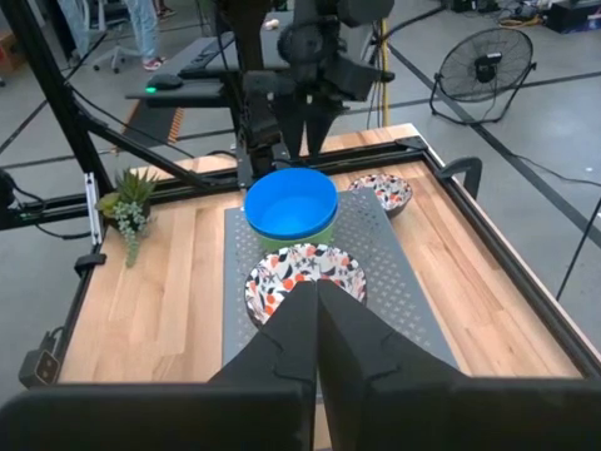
<question>What is the true 3D distance from the point at <246, 317> to the point at <13, 331> (centimetres)?</question>
<answer>187 centimetres</answer>
<question>Where along the depth axis is the point at <246, 317>, counting from the camera (centimetres)?</question>
<answer>46 centimetres</answer>
<question>Depth check: which is nearer the camera, the point at <393, 149> or the point at <422, 356>?</question>
<answer>the point at <422, 356></answer>
